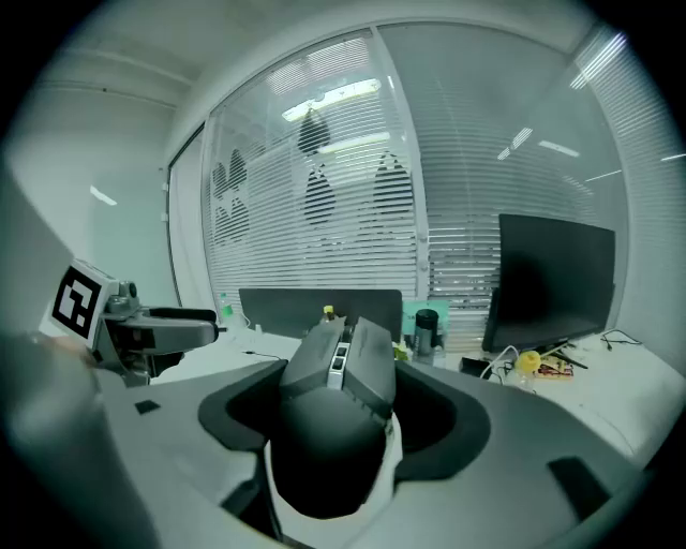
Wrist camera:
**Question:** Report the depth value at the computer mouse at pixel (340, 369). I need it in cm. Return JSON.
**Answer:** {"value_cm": 8.6}

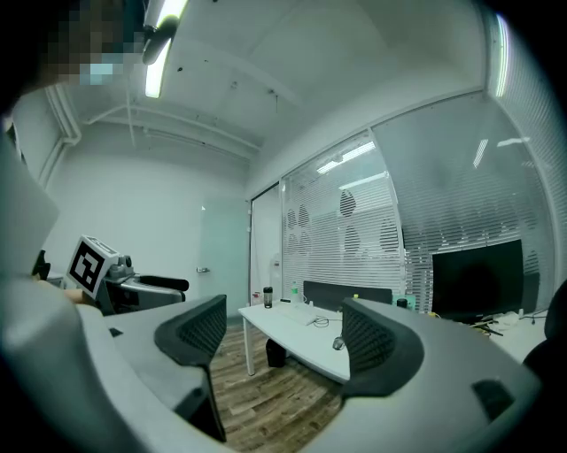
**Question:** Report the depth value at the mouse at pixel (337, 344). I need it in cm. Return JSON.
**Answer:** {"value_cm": 53.3}

